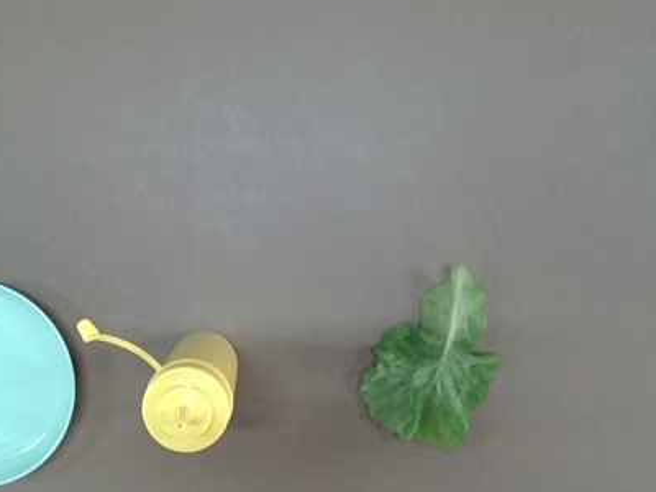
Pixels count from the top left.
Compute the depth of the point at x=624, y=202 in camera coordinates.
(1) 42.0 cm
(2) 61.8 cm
(2)
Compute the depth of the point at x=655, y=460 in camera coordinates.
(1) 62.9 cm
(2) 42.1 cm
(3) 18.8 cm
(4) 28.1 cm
(1)
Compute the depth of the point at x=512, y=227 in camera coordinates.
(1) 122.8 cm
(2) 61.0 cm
(2)
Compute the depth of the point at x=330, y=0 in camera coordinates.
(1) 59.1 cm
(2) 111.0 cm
(1)
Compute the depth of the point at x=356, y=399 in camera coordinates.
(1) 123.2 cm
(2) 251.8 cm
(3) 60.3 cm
(3)
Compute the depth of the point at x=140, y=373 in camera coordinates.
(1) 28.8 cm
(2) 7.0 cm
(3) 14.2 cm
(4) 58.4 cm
(4)
